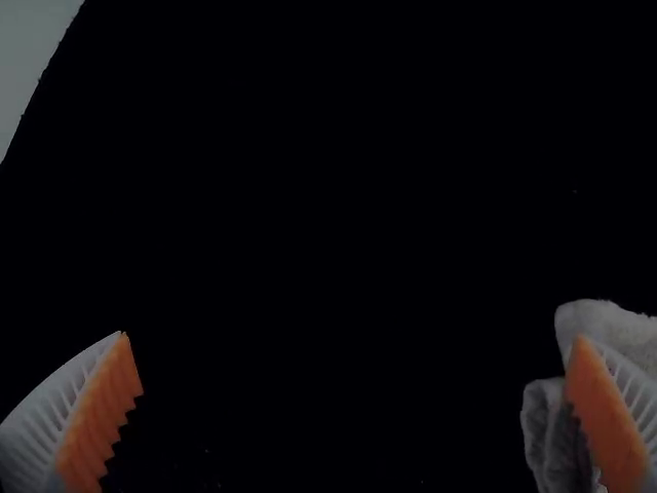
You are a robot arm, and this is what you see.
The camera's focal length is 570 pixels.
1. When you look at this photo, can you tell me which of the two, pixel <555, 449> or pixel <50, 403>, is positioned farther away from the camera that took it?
pixel <555, 449>
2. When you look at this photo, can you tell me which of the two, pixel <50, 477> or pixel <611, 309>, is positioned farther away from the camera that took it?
pixel <611, 309>
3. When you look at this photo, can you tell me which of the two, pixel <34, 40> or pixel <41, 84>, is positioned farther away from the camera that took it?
pixel <34, 40>
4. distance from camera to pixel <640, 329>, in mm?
219 mm
